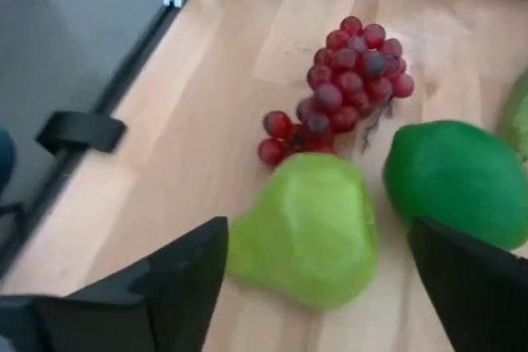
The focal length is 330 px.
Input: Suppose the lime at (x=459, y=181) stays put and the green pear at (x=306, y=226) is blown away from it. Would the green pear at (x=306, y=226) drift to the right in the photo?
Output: No.
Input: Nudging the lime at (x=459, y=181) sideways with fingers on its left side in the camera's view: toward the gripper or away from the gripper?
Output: Away from the gripper.
